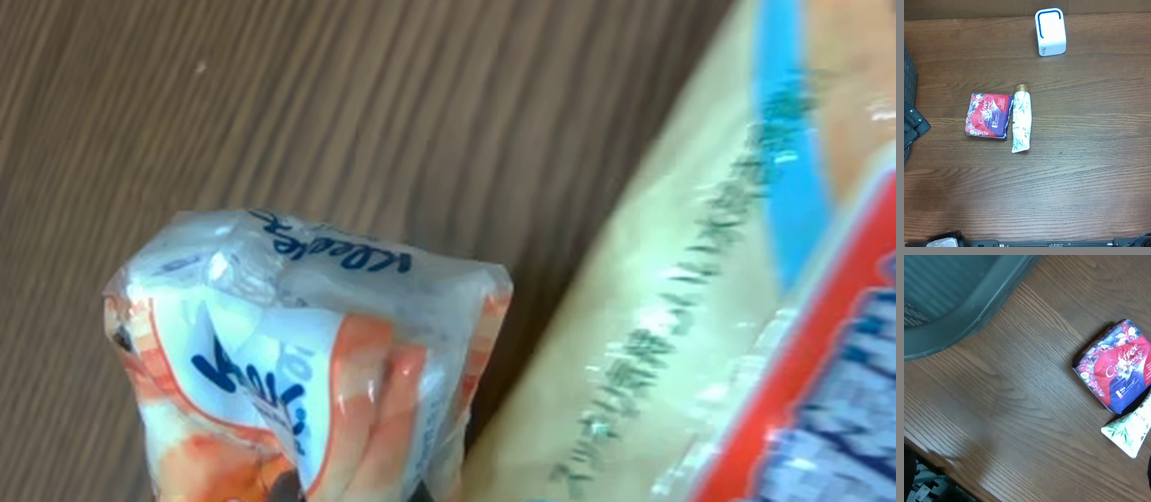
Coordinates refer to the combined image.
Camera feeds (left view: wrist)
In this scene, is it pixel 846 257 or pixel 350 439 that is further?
pixel 846 257

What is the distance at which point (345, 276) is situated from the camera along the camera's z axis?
0.09 m

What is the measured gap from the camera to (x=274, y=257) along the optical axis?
0.09 metres

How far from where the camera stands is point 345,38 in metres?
0.21

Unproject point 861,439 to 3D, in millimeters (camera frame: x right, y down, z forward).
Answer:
(73, 34, 139)

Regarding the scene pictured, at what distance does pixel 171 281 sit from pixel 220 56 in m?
0.15

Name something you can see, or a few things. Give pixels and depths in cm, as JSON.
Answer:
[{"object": "orange packet", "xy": [315, 367], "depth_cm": 7.9}]

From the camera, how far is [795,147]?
0.15 metres

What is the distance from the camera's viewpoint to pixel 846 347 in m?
0.14

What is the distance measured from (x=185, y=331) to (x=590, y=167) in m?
0.12

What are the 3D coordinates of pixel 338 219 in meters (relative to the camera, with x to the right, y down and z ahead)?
(-0.031, -0.009, 0.199)

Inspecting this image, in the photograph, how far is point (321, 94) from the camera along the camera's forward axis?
207 millimetres

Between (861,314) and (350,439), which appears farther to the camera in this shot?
(861,314)

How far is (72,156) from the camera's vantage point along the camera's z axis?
0.22 metres

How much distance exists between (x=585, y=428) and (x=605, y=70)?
0.09m

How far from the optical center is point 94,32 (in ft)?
0.76

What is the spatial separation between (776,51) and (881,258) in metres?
0.05
